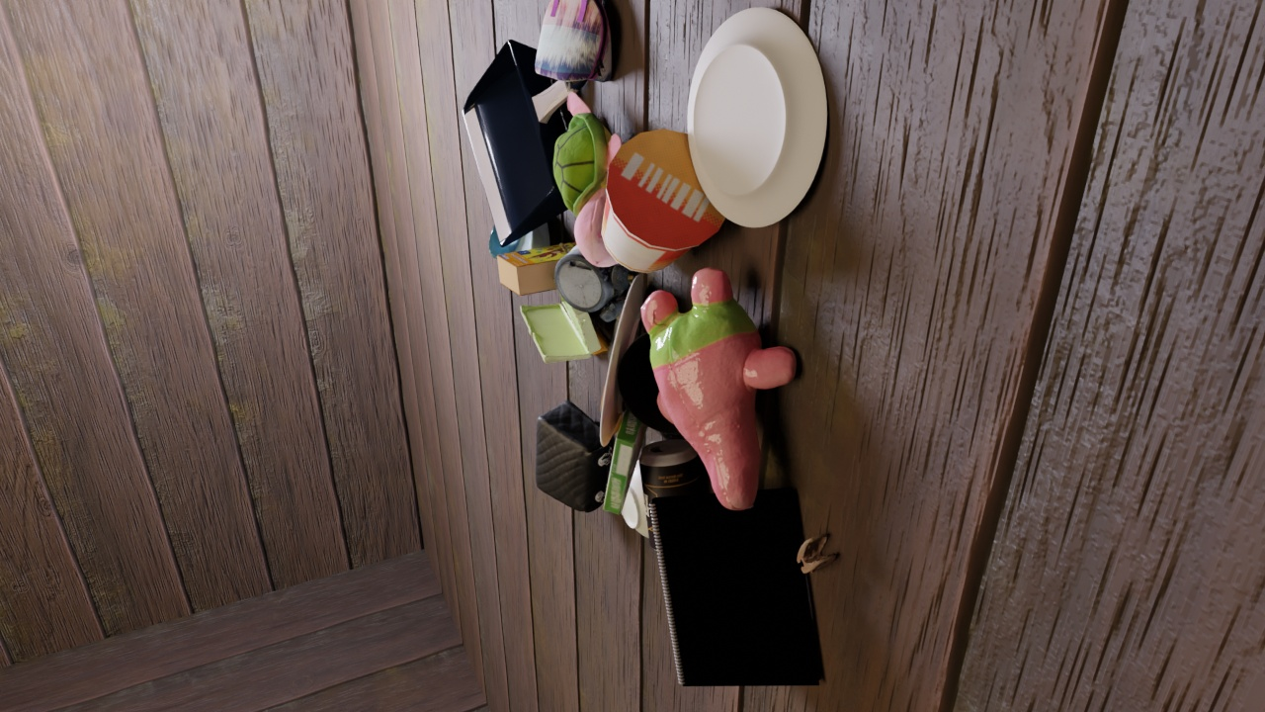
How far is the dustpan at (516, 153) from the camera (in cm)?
126.3
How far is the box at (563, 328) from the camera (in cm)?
129.1
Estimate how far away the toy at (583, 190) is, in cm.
111.0
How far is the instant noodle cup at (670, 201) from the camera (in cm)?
94.0
